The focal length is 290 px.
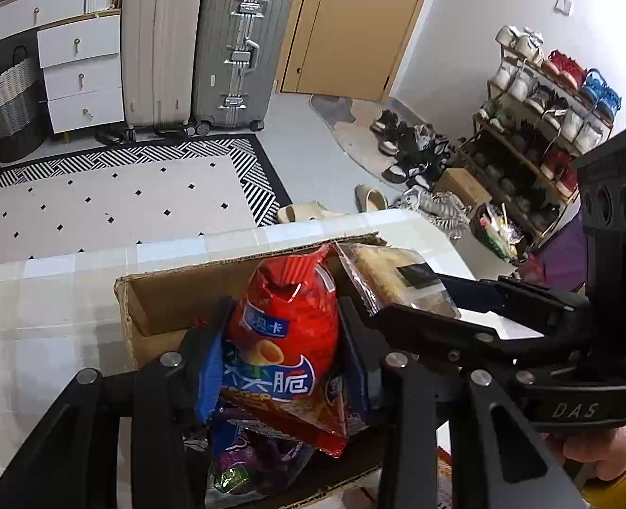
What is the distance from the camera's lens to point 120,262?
0.280 m

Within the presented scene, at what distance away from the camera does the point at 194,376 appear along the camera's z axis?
7.6cm

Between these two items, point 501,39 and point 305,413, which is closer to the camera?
point 305,413

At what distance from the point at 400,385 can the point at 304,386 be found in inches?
1.59

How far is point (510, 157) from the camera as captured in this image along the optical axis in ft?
4.866

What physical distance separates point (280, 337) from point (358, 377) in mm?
30

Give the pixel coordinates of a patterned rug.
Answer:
(104, 197)

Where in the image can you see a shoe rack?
(545, 120)

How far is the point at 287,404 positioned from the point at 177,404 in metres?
0.048

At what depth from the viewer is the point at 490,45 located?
4.800 feet

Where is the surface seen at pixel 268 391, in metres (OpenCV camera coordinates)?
(-0.016, 0.052, 0.100)

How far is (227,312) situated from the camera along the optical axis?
11.0cm

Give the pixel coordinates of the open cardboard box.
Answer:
(162,296)

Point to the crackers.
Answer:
(399,273)

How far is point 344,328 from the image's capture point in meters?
0.105

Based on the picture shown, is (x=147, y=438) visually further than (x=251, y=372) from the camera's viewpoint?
No

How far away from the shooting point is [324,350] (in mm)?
101

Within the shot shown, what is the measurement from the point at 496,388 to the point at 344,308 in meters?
0.067

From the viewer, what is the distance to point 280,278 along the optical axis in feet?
0.322

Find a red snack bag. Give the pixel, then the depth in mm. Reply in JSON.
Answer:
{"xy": [286, 333], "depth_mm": 96}

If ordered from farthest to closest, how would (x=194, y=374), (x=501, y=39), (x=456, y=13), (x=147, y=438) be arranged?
(x=456, y=13) > (x=501, y=39) > (x=194, y=374) > (x=147, y=438)

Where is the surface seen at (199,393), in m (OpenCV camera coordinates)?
(-0.031, 0.041, 0.072)

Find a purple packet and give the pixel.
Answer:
(257, 461)
